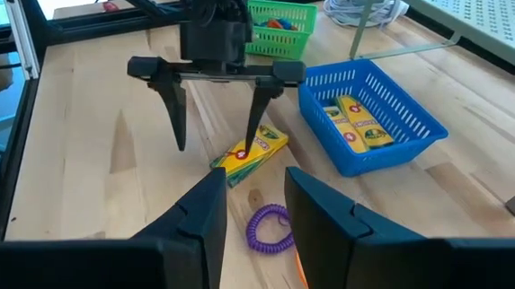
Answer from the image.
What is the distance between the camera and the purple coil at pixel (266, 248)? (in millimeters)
267 millimeters.

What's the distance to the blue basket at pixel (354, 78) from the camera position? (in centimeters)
40.8 centimeters.

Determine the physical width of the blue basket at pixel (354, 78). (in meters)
0.119 meters.

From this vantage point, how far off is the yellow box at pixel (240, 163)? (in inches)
12.9 inches.

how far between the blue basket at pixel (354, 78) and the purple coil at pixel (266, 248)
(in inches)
10.5 inches.

